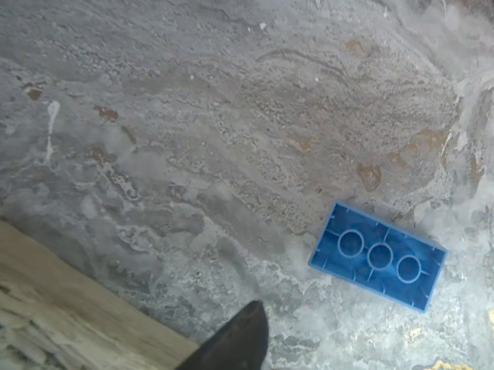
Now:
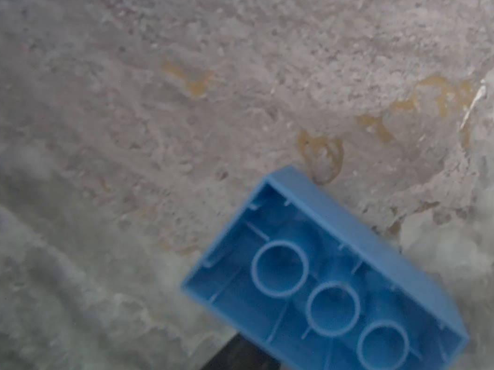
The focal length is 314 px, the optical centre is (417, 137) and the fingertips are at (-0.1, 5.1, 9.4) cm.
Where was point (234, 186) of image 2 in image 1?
[325, 195]
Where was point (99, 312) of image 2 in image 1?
[255, 272]
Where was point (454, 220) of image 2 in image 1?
[442, 206]
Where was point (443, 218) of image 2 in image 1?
[436, 205]
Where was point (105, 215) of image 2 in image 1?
[258, 217]
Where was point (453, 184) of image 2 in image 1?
[440, 186]
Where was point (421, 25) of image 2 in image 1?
[416, 105]
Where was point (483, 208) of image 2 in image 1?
[457, 198]
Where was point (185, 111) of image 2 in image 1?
[299, 158]
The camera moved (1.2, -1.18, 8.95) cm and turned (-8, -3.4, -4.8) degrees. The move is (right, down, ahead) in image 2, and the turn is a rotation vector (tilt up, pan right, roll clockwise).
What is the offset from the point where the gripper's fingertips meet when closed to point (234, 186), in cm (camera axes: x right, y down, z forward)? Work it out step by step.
Match in image 1: (325, 195)
Lens distortion: small
Without the rotation = (325, 195) rotated by (8, 3.4, 4.8) degrees = (343, 143)
Shift in x = 343 - 234 = 109 px
Pixels from centre = 343 - 417 = -74 px
Depth = (focal length * move right - pixels from centre * move ahead) / shift = (314 * 1.2 - (-74) * 8.95) / 109 = (376.8 - (-662.3)) / 109 = 1039.1 / 109 = 9.5 cm
Right of the camera = (x - centre x) * depth / focal length = (234 - 417) * 9.5 / 314 = -5.5 cm
Down from the camera = (y - centre y) * depth / focal length = (186 - 137) * 9.5 / 314 = 1.5 cm
From the fingertips = (right, down, depth) - fingertips = (-5.5, 1.5, 9.5) - (-0.1, 5.1, 9.4) = (-5.4, -3.6, 0.1) cm
Would closing now pinch that exact spot? no
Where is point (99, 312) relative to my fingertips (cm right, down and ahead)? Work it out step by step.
Match in image 1: (255, 272)
Lens distortion: small
Without the rotation = (255, 272) rotated by (8, 3.4, 4.8) degrees = (276, 208)
Shift in x = 276 - 99 = 177 px
Pixels from centre = 276 - 417 = -141 px
Depth = (focal length * move right - pixels from centre * move ahead) / shift = (314 * 1.2 - (-141) * 8.95) / 177 = (376.8 - (-1261.95)) / 177 = 1638.75 / 177 = 9.3 cm
Right of the camera ~ -9.4 cm
Down from the camera ~ 4.9 cm
From the fingertips = (right, down, depth) - fingertips = (-9.4, 4.9, 9.3) - (-0.1, 5.1, 9.4) = (-9.3, -0.2, -0.1) cm
Would closing now pinch that exact spot? no
